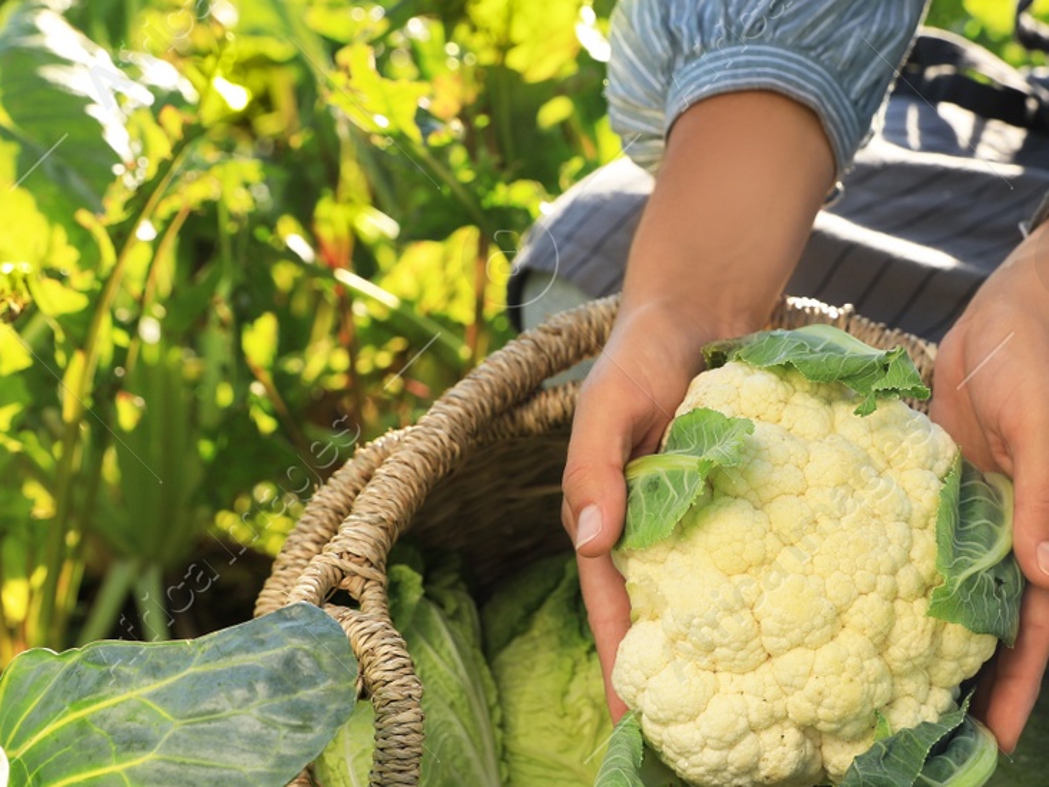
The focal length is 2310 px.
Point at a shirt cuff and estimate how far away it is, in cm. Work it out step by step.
Position in the image: (777, 80)
Endpoints: (678, 65), (869, 119)
Size in pixels = sqrt((869 - 678)^2 + (119 - 65)^2) = 198 px
True size: about 8.5 cm
Distance from the camera = focal length * true size / size in pixels = 2310 * 8.5 / 198 = 99.2 cm
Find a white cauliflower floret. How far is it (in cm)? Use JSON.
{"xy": [793, 592], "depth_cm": 89.2}
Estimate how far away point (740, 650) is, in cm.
89.0
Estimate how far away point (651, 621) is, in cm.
90.2
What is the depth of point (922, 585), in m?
0.91
